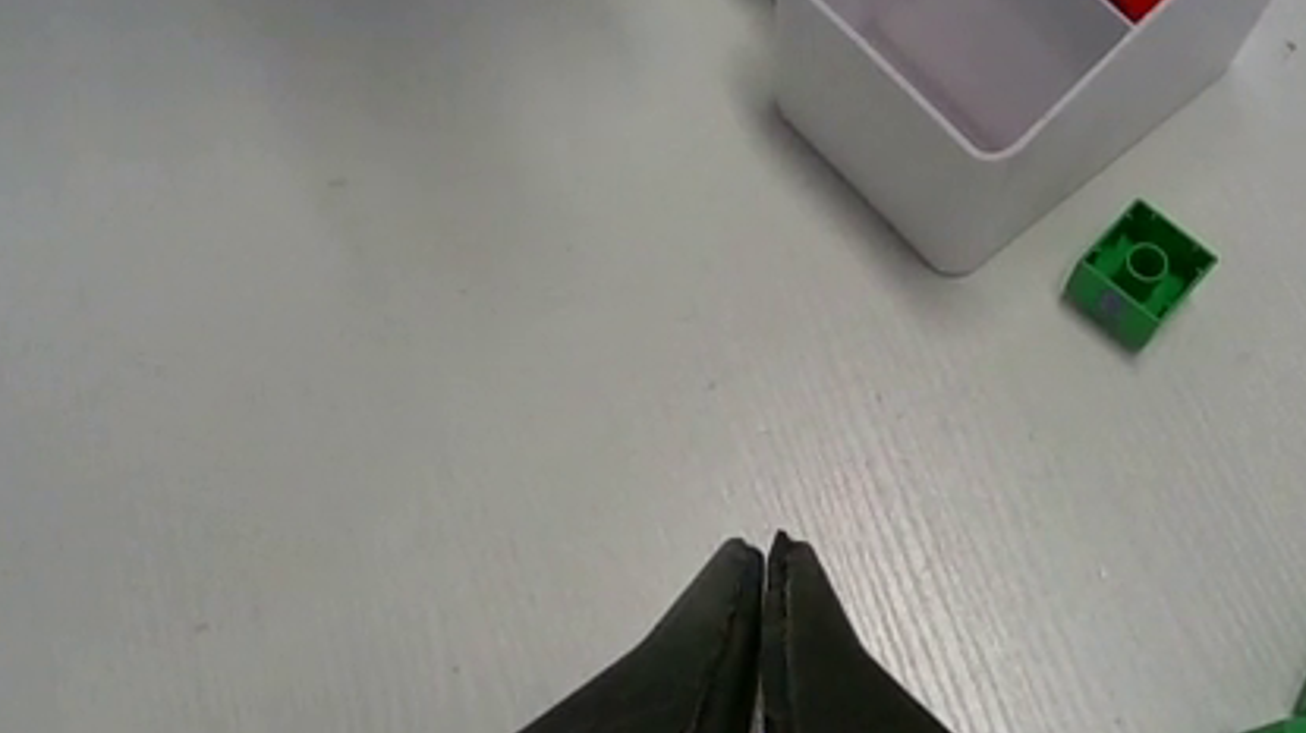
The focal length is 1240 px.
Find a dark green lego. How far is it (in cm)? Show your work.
Position in the image: (1143, 265)
Opposite edges: (1095, 323), (1177, 227)
Size in pixels = sqrt((1177 - 1095)**2 + (323 - 227)**2) = 126 px
Actual size ~ 3.9 cm
Depth = focal length * actual size / size in pixels = 1240 * 3.9 / 126 = 38.4 cm
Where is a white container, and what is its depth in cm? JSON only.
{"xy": [955, 67], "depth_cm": 39.8}
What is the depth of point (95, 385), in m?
0.367
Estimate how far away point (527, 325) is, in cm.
38.2
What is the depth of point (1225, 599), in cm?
36.4
